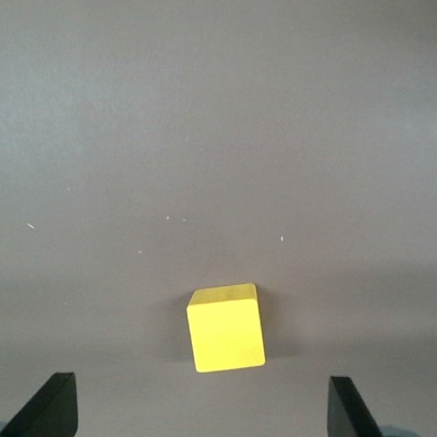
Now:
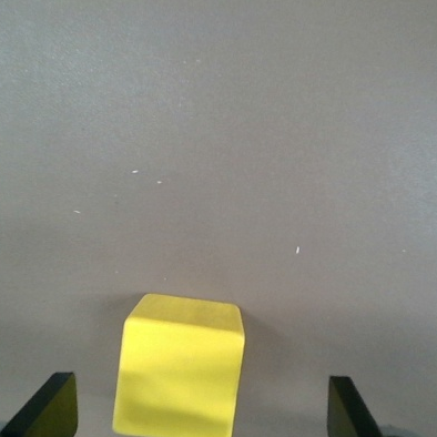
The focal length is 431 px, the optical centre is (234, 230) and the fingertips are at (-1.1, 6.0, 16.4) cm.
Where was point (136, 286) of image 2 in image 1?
[188, 287]
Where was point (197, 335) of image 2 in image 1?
[229, 306]
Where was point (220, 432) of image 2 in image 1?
[257, 358]
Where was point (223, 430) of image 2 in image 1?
[259, 357]
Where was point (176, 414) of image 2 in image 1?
[230, 354]
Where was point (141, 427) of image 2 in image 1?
[212, 366]
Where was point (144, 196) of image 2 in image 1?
[178, 231]
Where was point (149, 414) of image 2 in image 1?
[214, 357]
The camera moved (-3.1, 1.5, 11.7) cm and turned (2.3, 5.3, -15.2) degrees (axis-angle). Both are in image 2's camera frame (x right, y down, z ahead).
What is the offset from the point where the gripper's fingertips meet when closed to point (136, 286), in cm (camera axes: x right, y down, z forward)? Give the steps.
In image 1: (188, 287)
Lens distortion: small
Corrected for the turn = (188, 287) rotated by (-2.3, -5.3, 15.2) degrees = (131, 286)
Disparity in x = 131 − 136 = -5 px, too small to triangulate
Depth ≈ 21.7 cm
Right of the camera = (x − centre x) × depth ÷ focal length = (136 − 234) × 21.7 ÷ 431 = -4.9 cm
Down from the camera = (y − centre y) × depth ÷ focal length = (286 − 230) × 21.7 ÷ 431 = 2.8 cm
Offset = (right, down, depth) − fingertips = (-4.9, 2.8, 21.7) − (-1.1, 6.0, 16.4) = (-3.8, -3.2, 5.3) cm
Would closing now pinch that exact spot? no
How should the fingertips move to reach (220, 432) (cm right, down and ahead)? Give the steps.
In image 1: (257, 358)
Lens distortion: small
Corrected for the turn = (257, 358) rotated by (-2.3, -5.3, 15.2) degrees = (180, 374)
Disparity in y = 374 − 432 = -58 px
Pixels from centre = 374 − 230 = 144 px
Depth = (focal length × move down − pixels from centre × move ahead) ÷ disparity = (431 × 1.5 − 144 × 11.7) ÷ (-58) = (646.5 − 1684.8) ÷ (-58) = -1038.3 ÷ (-58) = 17.9 cm
Right of the camera = (x − centre x) × depth ÷ focal length = (220 − 234) × 17.9 ÷ 431 = -0.6 cm
Down from the camera = (y − centre y) × depth ÷ focal length = (432 − 230) × 17.9 ÷ 431 = 8.4 cm
Offset = (right, down, depth) − fingertips = (-0.6, 8.4, 17.9) − (-1.1, 6.0, 16.4) = (0.5, 2.4, 1.5) cm
Would closing now pinch that exact spot? no
